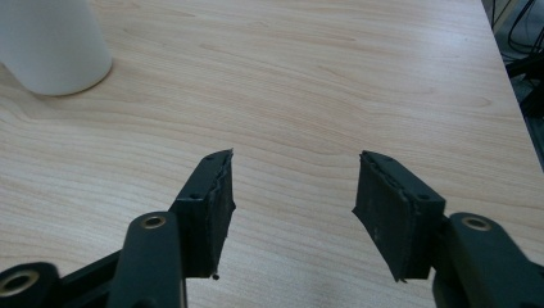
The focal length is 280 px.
Prompt: need distance the surface at <125, 193> to the surface at <119, 31>
Response: 8.1 inches

Prompt: At what distance from the camera does the surface at <359, 250> appear?
Response: 5.7 inches

Prompt: Need the camera-distance difference: the surface at <386, 23> minus the surface at <125, 193>.
Response: 5.2 inches

Prompt: How far is the surface at <421, 51> from where the picture was taken?
Response: 10.4 inches

